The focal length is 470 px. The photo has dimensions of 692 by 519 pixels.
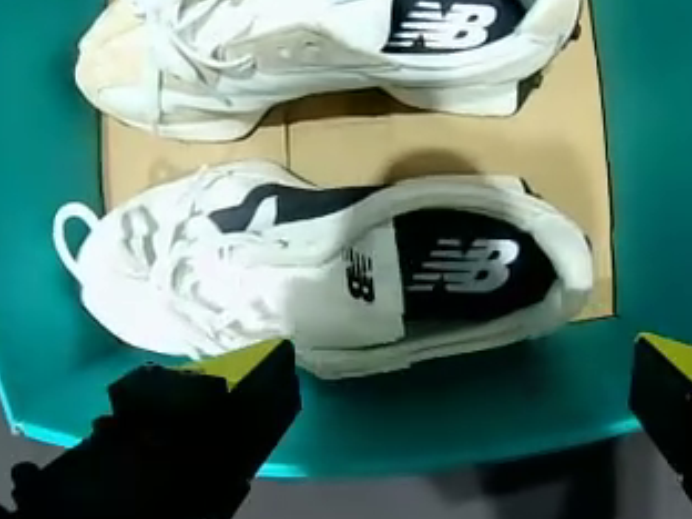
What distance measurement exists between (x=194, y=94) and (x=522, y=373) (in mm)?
220

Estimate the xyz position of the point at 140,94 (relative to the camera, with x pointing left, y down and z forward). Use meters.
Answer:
(0.115, -0.081, 0.226)

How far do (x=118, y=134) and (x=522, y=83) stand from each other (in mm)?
272

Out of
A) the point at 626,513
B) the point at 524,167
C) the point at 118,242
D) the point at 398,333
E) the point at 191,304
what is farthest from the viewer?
the point at 626,513

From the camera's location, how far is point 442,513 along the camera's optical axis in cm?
33.5

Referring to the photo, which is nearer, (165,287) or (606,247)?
(165,287)

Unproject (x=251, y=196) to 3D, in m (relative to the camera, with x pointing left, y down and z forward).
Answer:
(0.049, -0.031, 0.240)

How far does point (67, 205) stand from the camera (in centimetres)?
26.3

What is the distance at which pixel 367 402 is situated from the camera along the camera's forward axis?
22.5 centimetres

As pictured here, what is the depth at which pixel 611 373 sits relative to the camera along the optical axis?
0.679 feet

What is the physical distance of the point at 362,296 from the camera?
19.6 cm

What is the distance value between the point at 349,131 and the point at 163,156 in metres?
0.129

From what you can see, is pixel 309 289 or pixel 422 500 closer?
pixel 309 289

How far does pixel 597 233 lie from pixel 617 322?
0.063 meters

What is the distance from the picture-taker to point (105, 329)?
0.979ft

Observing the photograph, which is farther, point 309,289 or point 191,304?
point 191,304

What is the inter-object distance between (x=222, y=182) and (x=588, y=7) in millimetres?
265

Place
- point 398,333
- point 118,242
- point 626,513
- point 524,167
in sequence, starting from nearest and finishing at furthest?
point 398,333 < point 118,242 < point 524,167 < point 626,513

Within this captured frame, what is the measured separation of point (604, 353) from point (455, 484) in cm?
16.7

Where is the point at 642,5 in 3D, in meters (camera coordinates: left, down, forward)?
(-0.158, -0.138, 0.193)

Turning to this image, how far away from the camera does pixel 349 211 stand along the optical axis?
0.642ft

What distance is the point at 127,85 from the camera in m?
0.227

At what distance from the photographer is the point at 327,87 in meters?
0.206
